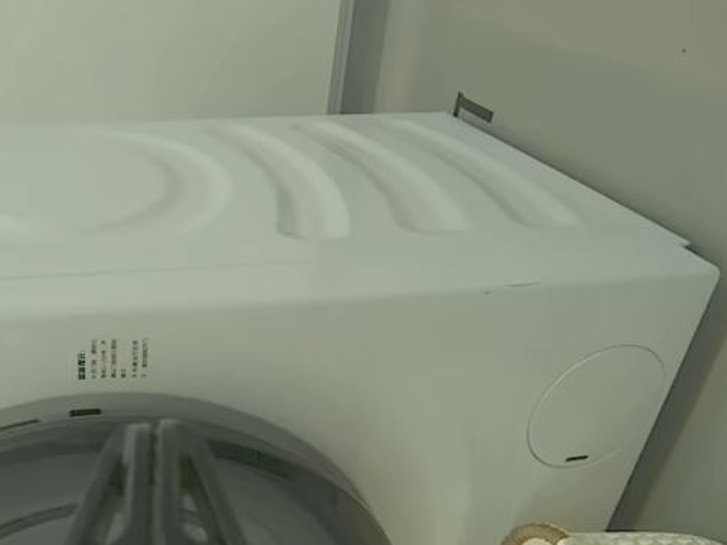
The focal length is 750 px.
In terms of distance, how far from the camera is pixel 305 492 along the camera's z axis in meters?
0.489

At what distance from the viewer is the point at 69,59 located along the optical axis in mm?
931

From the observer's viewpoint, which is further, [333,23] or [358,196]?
[333,23]

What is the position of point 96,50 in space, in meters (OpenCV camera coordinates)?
(-0.340, -0.288, 0.940)

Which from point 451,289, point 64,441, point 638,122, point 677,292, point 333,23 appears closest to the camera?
point 64,441

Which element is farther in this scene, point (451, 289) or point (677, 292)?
point (677, 292)

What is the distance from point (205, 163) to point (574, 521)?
43.0 cm

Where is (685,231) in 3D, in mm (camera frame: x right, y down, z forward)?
(233, -28, 649)

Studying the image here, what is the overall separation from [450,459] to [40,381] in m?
0.304

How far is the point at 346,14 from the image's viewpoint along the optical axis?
3.445ft

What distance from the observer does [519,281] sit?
527 millimetres

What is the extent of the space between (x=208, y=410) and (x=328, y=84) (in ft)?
2.316

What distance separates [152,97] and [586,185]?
21.72 inches

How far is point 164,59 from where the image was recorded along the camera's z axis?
97.9 cm

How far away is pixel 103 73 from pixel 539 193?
575mm

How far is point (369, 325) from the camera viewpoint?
49.0 cm

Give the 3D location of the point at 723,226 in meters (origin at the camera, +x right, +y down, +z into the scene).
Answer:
(0.246, -0.029, 0.618)

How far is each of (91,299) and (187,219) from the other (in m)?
0.143

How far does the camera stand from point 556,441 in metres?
0.600

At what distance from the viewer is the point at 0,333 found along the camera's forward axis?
398 mm

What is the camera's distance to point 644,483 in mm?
678

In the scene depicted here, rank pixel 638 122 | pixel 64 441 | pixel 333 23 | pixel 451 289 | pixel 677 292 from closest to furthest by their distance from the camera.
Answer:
pixel 64 441
pixel 451 289
pixel 677 292
pixel 638 122
pixel 333 23

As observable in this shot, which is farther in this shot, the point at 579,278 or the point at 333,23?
the point at 333,23
